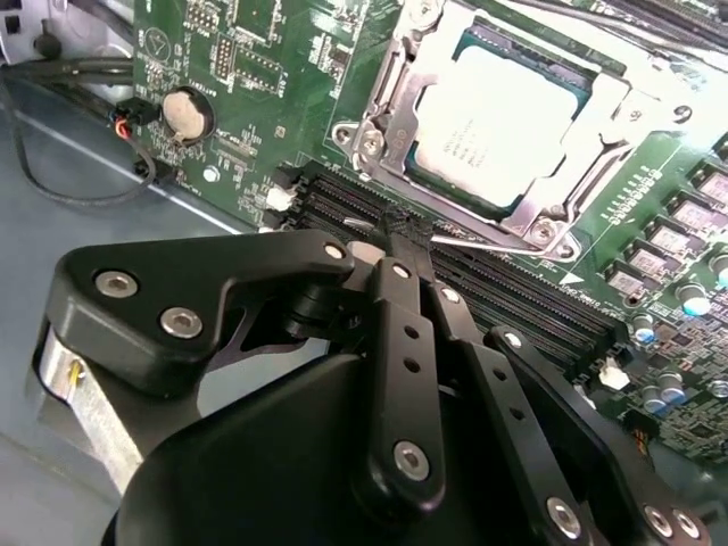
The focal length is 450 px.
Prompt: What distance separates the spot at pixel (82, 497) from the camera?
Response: 11.8 centimetres

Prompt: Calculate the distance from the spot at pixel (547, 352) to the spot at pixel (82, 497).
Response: 17.2 centimetres

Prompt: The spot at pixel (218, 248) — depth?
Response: 9.2 centimetres

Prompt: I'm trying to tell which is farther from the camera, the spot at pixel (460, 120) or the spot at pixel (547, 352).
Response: the spot at pixel (547, 352)

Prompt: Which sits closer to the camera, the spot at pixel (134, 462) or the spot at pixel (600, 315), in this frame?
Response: the spot at pixel (134, 462)

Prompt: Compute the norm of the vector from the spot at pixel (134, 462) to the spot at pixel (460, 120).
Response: 13.0 centimetres

